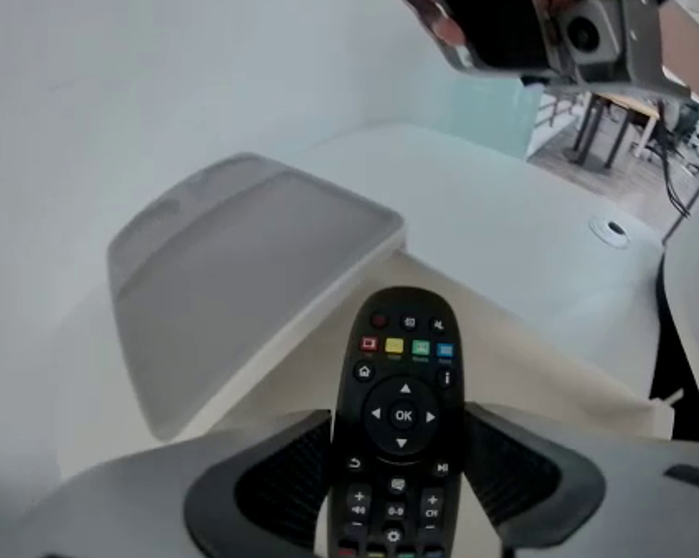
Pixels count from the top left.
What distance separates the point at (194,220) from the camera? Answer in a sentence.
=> The point at (194,220) sits about 0.199 m away.
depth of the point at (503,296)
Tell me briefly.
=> Roughly 0.188 m.
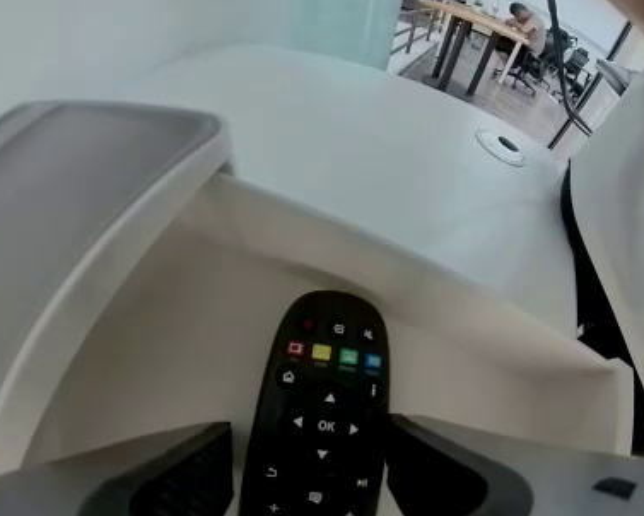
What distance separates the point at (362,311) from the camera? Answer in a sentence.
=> The point at (362,311) sits about 0.121 m away.
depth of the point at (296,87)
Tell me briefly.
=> Roughly 0.265 m.
